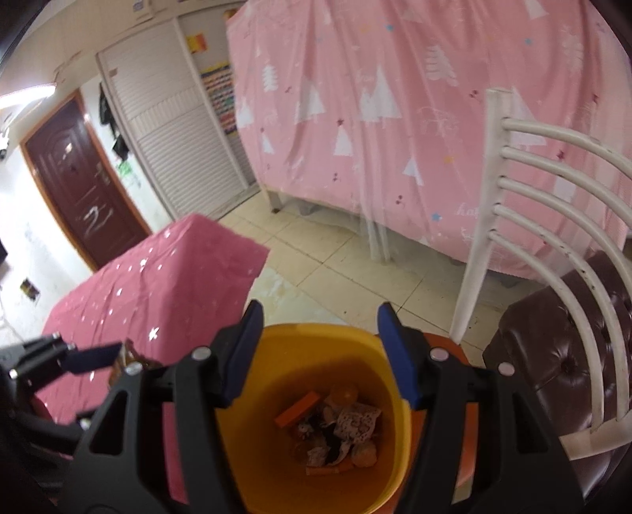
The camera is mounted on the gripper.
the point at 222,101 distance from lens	175.7 cm
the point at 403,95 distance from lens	66.9 cm
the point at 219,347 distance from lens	8.0 cm
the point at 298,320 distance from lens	106.8 cm
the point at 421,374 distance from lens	6.7 cm
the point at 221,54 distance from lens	153.2 cm
